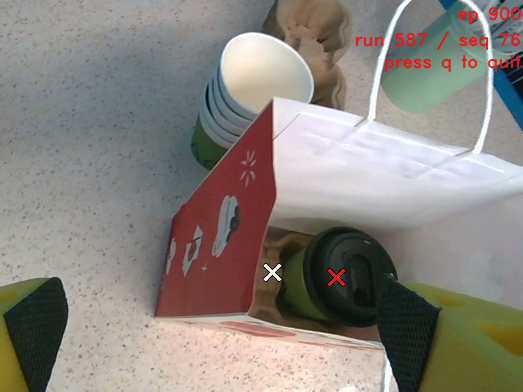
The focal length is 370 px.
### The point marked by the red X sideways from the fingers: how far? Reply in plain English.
Close to 3.9 inches to the right.

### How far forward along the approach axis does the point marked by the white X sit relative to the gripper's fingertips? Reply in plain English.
Close to 8.9 inches.

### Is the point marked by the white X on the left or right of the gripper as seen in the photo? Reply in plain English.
Should be right.

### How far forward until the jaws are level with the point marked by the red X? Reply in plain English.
6.7 inches forward.

